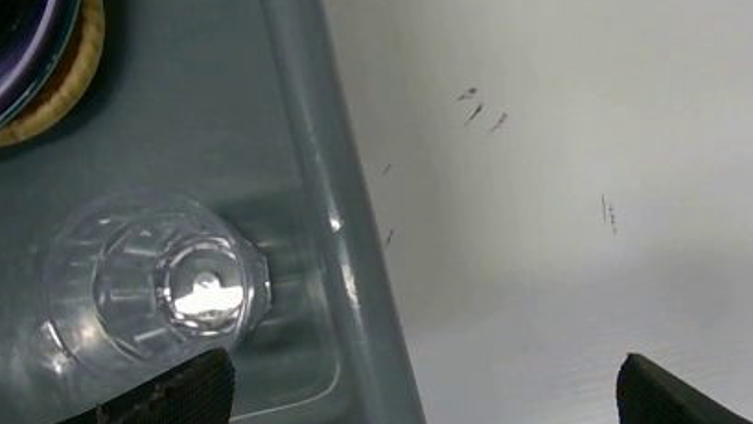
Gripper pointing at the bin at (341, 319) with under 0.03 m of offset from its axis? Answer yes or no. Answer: No
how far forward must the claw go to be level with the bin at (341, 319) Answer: 0.064 m
